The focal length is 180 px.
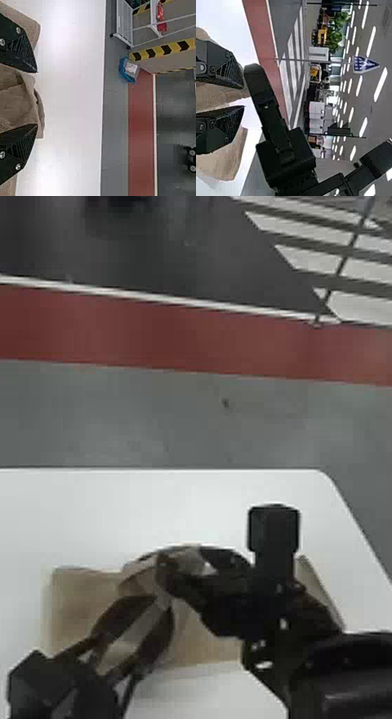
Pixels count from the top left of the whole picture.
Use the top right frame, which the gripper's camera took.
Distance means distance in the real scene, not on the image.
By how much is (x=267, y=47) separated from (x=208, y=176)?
115.59 inches

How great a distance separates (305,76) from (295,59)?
507.1cm

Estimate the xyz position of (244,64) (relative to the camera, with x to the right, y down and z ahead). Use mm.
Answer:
(-155, -107, 567)

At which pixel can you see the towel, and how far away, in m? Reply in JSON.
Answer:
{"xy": [222, 163], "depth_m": 0.460}

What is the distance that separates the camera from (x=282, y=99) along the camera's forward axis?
461.5 cm

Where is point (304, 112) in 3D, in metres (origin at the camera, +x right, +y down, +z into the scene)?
(0.538, 0.736, 9.132)

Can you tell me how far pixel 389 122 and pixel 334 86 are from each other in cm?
649.8

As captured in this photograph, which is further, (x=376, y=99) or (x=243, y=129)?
(x=376, y=99)

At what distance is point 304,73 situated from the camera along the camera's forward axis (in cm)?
799.0

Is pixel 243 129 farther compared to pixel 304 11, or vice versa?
pixel 304 11

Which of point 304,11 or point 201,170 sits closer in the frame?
point 201,170

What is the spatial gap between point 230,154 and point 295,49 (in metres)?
5.47

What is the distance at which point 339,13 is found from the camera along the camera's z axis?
10.53 metres

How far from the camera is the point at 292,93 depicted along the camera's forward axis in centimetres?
584.5

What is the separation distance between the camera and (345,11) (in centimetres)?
1049.1

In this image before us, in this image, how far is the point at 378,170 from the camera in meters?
0.20

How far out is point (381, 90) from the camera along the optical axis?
497.0 centimetres

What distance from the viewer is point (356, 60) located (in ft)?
10.91
